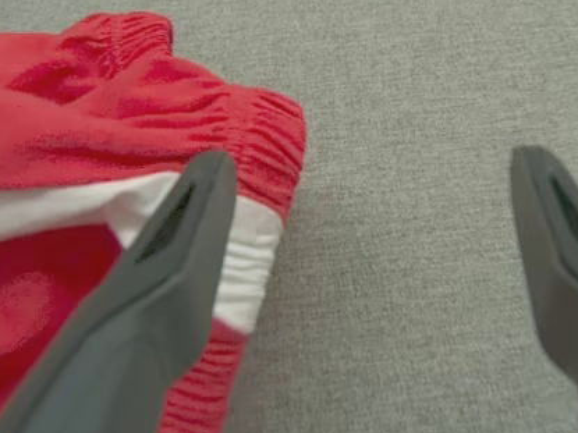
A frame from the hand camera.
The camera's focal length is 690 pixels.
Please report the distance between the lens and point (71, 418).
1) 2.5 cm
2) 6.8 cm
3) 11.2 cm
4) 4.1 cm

2

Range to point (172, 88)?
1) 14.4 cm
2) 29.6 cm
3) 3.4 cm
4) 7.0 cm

1

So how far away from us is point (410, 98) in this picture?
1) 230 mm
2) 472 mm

1

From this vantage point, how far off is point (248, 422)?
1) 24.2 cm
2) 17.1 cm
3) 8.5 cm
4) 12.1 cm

2

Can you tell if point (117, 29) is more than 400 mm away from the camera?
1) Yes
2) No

2

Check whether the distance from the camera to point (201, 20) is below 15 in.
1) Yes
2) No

1

